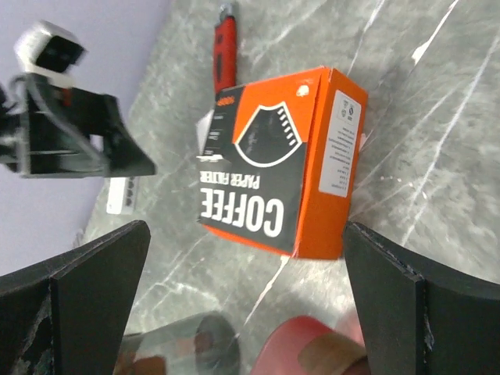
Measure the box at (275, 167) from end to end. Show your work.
Physical size ~ 13.3 cm
Edge pixels: (262, 248), (291, 74)
Size in pixels = sqrt((291 - 262)**2 + (248 - 74)**2) = 176 px
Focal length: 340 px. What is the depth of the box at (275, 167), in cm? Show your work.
Depth = focal length * physical size / size in pixels = 340 * 13.3 / 176 = 25.7 cm
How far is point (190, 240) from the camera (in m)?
0.433
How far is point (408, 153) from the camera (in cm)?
23.7
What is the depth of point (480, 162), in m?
0.203
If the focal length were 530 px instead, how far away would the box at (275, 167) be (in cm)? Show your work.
Depth = focal length * physical size / size in pixels = 530 * 13.3 / 176 = 40.1 cm
